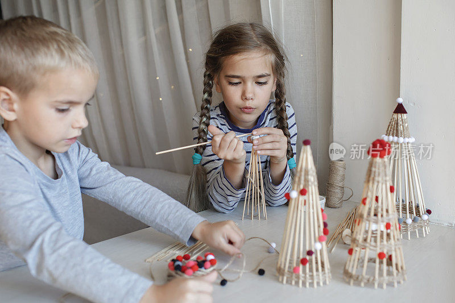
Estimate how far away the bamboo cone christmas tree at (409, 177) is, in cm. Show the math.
Endpoints: (397, 98), (424, 237)
Real size ≈ 34.7 cm
Apparent size = sqrt((424 - 397)^2 + (237 - 98)^2) = 142 px
Focal length ≈ 380 px
Depth = focal length * real size / apparent size = 380 * 34.7 / 142 = 92.9 cm
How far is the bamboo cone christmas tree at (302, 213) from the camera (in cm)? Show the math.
Endpoints: (304, 140), (304, 287)
Real size ≈ 26.6 cm
Apparent size = 287 - 140 = 147 px
Depth = focal length * real size / apparent size = 380 * 26.6 / 147 = 68.8 cm
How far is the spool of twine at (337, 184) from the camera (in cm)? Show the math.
Endpoints: (339, 159), (338, 208)
Real size ≈ 14.0 cm
Apparent size = sqrt((339 - 338)^2 + (208 - 159)^2) = 49 px
Depth = focal length * real size / apparent size = 380 * 14.0 / 49 = 108.6 cm
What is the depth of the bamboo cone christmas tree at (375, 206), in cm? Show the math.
Endpoints: (373, 141), (387, 287)
Real size ≈ 26.1 cm
Apparent size = sqrt((387 - 373)^2 + (287 - 141)^2) = 147 px
Depth = focal length * real size / apparent size = 380 * 26.1 / 147 = 67.5 cm
